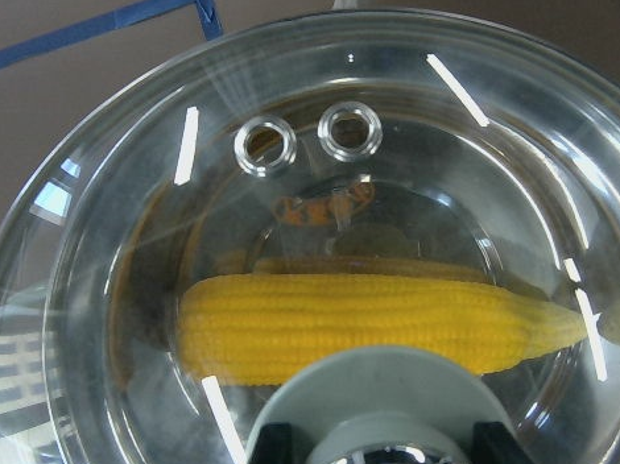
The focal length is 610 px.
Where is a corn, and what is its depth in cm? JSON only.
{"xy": [252, 328], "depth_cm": 23.8}
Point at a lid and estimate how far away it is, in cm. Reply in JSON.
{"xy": [408, 146], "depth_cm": 23.0}
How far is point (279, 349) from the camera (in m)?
0.238
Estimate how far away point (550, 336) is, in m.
0.235
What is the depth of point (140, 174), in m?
0.209
